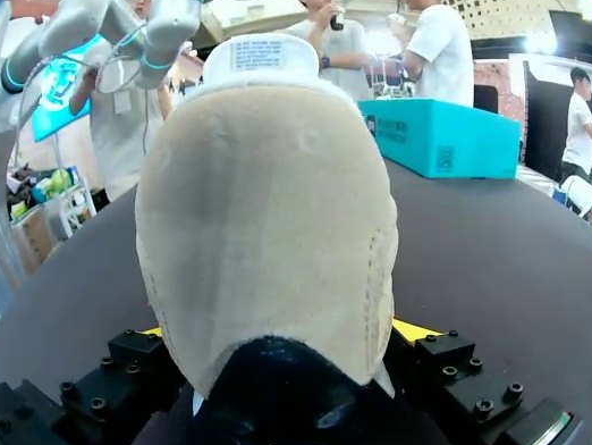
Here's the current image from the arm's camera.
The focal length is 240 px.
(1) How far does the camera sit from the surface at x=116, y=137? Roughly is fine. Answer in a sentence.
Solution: The estimated depth of the surface at x=116, y=137 from the camera is 739 millimetres.
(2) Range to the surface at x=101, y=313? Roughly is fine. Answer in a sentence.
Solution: Looking through the camera, the surface at x=101, y=313 is about 137 millimetres away.
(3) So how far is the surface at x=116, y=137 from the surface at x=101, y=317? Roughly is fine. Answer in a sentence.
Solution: Measured point to point, the surface at x=116, y=137 and the surface at x=101, y=317 are 949 millimetres apart.
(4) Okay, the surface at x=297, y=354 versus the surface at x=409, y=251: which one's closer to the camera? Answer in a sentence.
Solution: The nearer to the camera, of the surface at x=297, y=354 and the surface at x=409, y=251, is the surface at x=297, y=354.
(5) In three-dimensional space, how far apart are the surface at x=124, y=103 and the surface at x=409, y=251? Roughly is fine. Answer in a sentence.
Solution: The estimated distance from the surface at x=409, y=251 to the surface at x=124, y=103 is 1122 millimetres.
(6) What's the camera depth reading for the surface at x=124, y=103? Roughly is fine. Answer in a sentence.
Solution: The range from the camera to the surface at x=124, y=103 is 727 millimetres.
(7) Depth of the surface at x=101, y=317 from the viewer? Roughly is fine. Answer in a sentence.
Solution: From where the picture was taken, the surface at x=101, y=317 is about 133 millimetres away.
